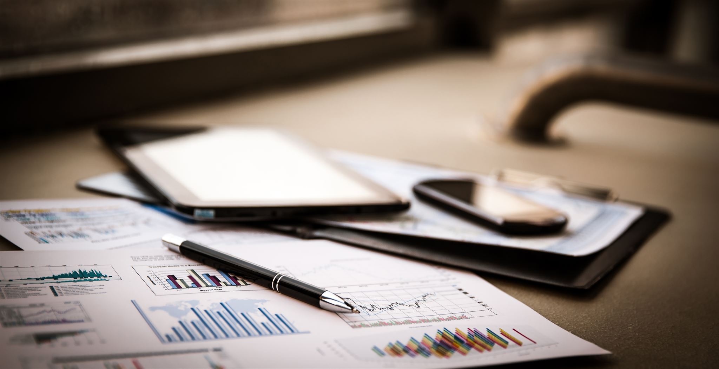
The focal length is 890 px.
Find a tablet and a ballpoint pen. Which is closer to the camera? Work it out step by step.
Tablet: at (246, 175), depth ≈ 53.5 cm
Ballpoint pen: at (259, 274), depth ≈ 43.4 cm
Comparison: 43.4 < 53.5
Closer to the camera: ballpoint pen
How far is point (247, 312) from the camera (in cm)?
40.9
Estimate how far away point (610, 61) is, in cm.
72.1
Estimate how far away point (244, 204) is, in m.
0.491
